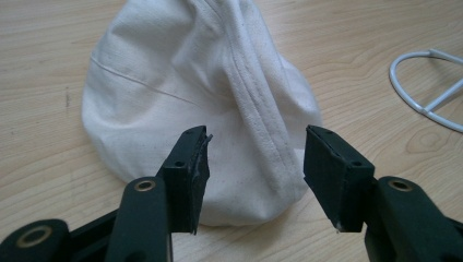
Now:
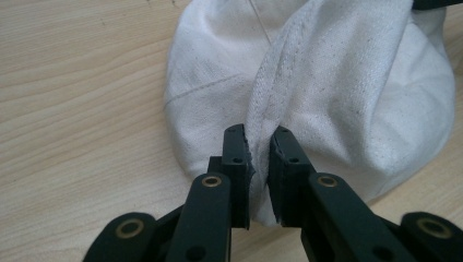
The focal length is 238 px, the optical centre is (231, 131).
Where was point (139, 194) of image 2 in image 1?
out of view
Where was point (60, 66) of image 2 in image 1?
out of view
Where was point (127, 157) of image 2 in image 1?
out of view
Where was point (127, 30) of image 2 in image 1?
[34, 139]
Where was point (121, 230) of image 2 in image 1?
on the gripper
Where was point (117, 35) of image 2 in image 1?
[22, 146]
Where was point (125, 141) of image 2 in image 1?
out of view
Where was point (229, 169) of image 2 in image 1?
on the gripper
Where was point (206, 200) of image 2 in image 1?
on the gripper
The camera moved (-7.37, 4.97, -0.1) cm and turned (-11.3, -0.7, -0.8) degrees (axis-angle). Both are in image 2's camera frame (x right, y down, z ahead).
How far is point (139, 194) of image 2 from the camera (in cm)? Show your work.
Same point in image 1: out of view, so can't triangulate
Estimated depth: about 13.9 cm
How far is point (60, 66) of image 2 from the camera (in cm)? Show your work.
Same point in image 1: out of view, so can't triangulate
Estimated depth: about 17.5 cm
